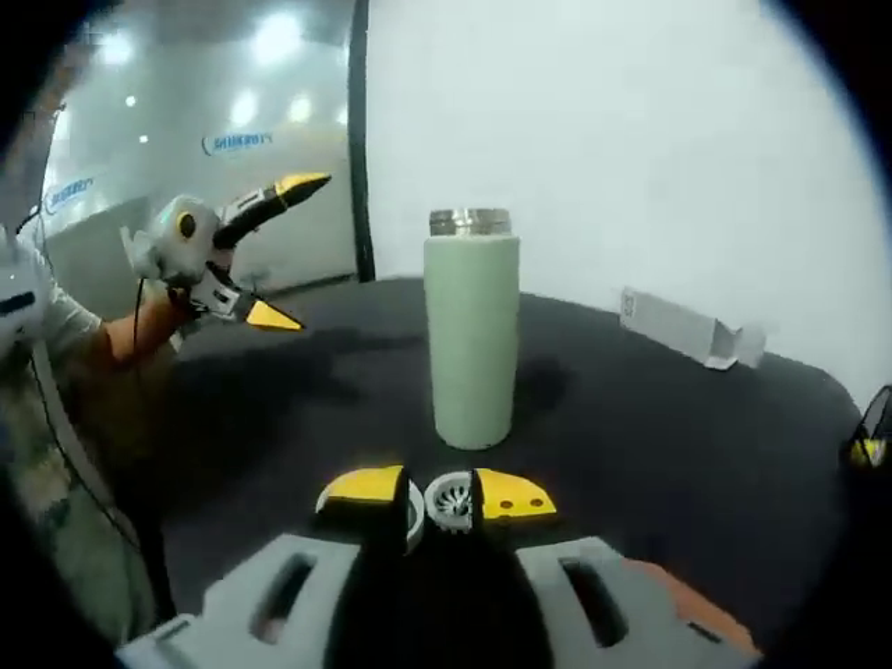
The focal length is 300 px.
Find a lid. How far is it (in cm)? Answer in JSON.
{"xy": [448, 222], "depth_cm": 15.9}
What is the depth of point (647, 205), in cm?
38.9
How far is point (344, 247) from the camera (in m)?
0.99
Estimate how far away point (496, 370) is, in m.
0.18
